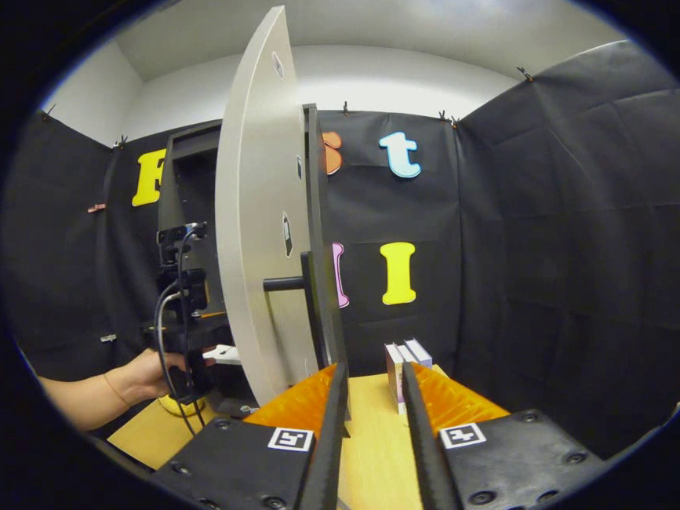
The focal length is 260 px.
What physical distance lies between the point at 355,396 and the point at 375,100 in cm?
150.3

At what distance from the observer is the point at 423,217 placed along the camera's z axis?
103.1 cm

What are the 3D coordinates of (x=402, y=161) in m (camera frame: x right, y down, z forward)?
(0.269, -0.472, 1.017)

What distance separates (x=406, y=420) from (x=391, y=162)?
3.658 ft

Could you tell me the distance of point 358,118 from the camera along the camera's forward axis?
1.013 metres

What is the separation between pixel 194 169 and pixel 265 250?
439 millimetres

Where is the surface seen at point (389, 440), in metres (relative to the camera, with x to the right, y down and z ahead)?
(0.113, 0.574, 0.497)

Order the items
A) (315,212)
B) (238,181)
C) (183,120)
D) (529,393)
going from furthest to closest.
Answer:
(183,120) → (529,393) → (315,212) → (238,181)

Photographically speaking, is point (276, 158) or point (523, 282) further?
point (523, 282)

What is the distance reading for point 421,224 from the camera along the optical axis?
103.2 cm

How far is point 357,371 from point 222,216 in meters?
1.119

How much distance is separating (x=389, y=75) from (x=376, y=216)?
3.243 ft

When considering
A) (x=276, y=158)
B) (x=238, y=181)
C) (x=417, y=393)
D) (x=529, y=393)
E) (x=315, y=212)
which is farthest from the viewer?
(x=529, y=393)

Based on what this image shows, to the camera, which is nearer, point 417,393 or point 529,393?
point 417,393

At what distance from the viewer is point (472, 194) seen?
93.6 centimetres

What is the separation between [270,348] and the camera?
15.6cm

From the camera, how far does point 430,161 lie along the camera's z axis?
40.33 inches

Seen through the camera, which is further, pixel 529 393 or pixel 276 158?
pixel 529 393

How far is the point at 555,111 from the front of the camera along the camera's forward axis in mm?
425

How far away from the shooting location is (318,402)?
9.4 centimetres

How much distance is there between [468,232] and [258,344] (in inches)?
41.37

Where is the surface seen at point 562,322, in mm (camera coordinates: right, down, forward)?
(648, 233, 500)

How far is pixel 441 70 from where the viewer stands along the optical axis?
1.109 meters
